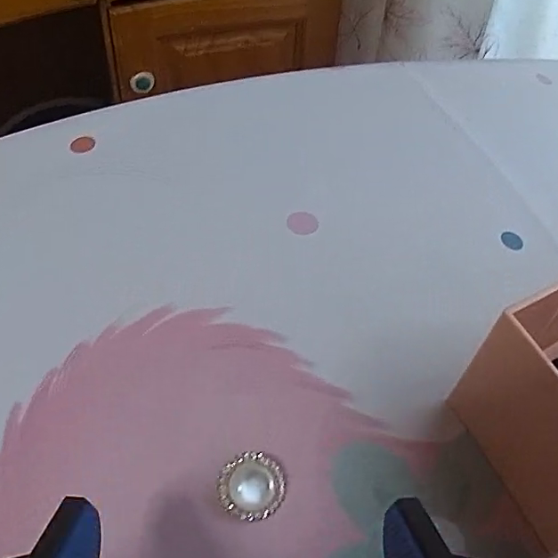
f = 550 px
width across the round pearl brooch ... 20 millimetres
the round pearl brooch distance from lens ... 155 millimetres
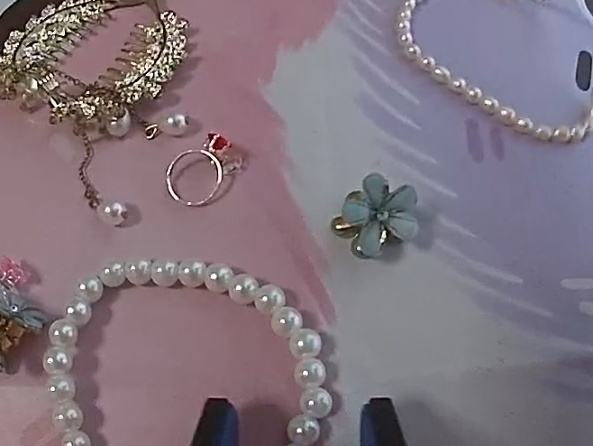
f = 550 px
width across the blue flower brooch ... 23 millimetres
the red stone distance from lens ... 160 millimetres
